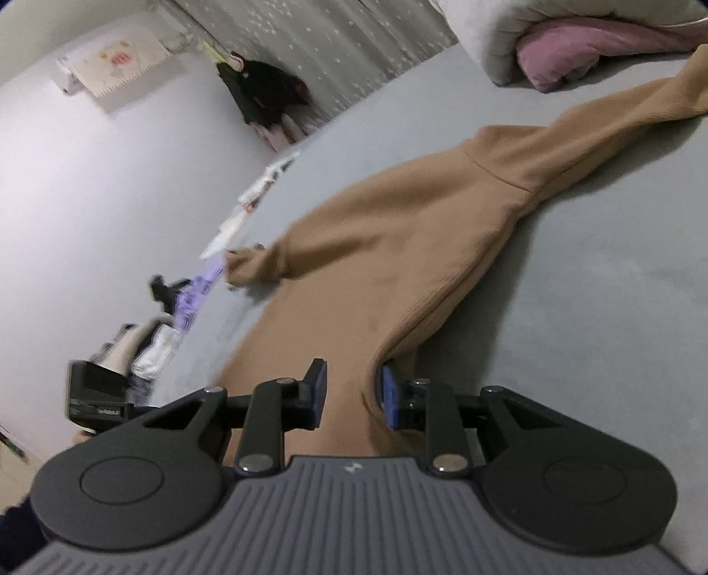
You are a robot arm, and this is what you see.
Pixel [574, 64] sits 0.24 m from the camera.
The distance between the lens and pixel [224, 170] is 2.39 m.
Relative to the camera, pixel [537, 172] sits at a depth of 0.21 m.
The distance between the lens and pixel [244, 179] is 2.54 m.
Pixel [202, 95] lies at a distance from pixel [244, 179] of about 0.90 m.
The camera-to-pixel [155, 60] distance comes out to 1.87 m.
